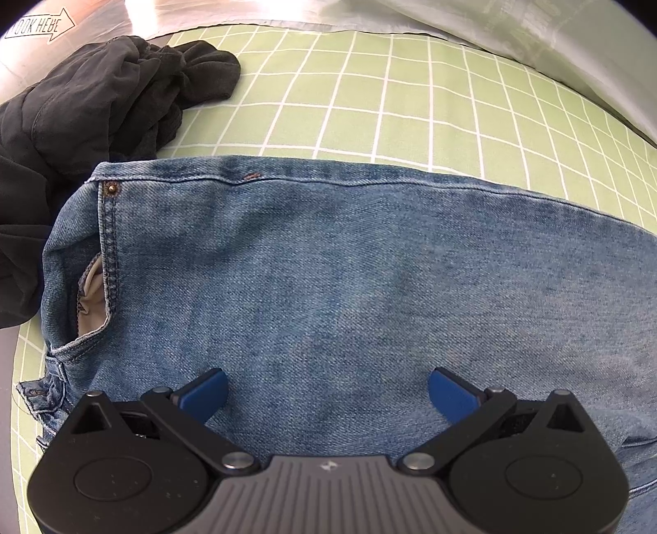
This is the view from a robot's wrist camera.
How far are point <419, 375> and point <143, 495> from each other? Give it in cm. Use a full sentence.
Point <419, 375> and point <143, 495> are 12.8 centimeters apart.
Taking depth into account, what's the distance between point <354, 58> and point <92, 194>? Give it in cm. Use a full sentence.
As the crow flies, point <354, 58> to point <92, 194> is 23.9 centimeters.
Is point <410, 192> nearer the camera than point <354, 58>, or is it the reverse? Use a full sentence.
In this photo, of point <410, 192> and point <354, 58>, the one closer to the camera is point <410, 192>.
